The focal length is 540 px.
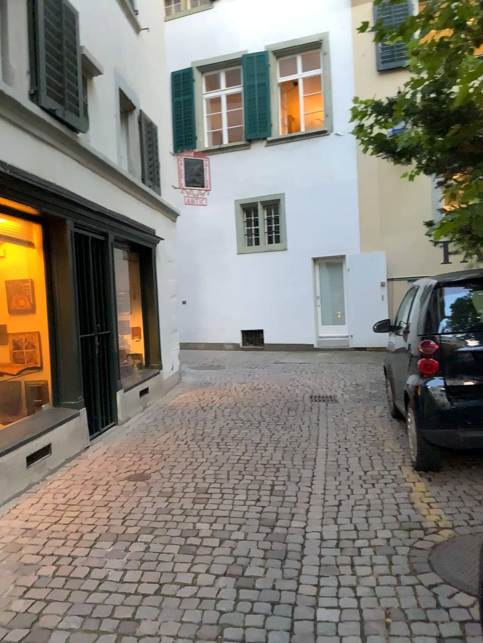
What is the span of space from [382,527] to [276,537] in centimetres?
63

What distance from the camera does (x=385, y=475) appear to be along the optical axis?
408cm

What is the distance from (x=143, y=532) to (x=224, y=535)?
482 millimetres

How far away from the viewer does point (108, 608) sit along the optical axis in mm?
2439

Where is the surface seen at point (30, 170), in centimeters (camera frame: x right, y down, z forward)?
(-161, -110, 413)

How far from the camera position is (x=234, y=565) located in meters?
2.81

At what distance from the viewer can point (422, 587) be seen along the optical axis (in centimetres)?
251

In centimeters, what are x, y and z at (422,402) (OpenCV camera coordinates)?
(133, 64, 394)

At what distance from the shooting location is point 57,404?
4930 mm

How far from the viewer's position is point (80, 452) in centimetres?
485

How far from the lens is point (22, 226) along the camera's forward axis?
4500 millimetres

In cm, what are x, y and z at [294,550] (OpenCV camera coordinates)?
(30, 130, 296)

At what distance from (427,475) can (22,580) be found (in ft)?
9.32

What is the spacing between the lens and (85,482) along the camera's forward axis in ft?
13.3

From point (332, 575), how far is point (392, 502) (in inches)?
40.1

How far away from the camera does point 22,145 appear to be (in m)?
4.22
